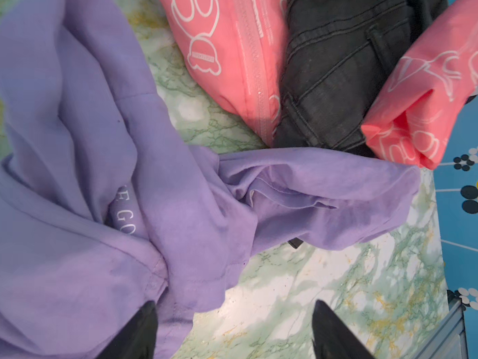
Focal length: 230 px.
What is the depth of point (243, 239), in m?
0.220
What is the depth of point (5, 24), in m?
0.086
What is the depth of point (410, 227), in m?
0.428
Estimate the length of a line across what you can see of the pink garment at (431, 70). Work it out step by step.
Actual size ≈ 7.0 cm
Endpoints: (403, 56), (473, 91)
Apparent size = sqrt((473 - 403)^2 + (91 - 56)^2) = 78 px
